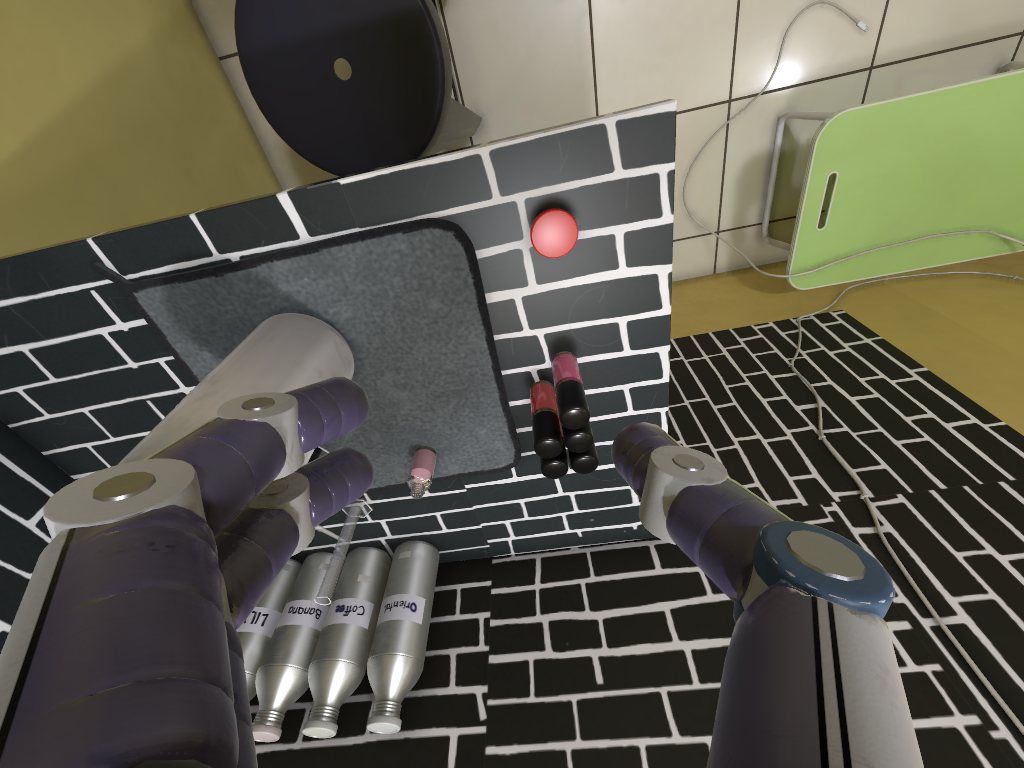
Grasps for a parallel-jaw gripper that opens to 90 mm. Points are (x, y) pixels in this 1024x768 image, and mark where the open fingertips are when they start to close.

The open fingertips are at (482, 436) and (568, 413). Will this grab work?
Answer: No

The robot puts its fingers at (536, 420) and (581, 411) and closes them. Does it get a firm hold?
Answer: No

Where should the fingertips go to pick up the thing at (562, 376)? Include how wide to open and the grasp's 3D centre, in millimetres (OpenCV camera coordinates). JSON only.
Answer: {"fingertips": [[521, 430], [600, 415]], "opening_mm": 74, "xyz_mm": [45, 36, 386]}

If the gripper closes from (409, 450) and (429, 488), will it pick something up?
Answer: Yes

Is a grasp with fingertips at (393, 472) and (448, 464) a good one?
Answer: Yes

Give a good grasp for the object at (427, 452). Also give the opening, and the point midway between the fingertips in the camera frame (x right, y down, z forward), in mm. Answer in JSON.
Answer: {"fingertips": [[403, 457], [437, 483]], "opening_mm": 54, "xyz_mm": [-101, 97, 461]}

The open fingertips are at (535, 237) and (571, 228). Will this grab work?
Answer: No

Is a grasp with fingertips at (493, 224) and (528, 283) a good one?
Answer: No

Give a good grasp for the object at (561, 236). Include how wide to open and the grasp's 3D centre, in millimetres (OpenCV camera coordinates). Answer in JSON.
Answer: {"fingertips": [[517, 240], [587, 214]], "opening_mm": 58, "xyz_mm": [32, -125, 333]}

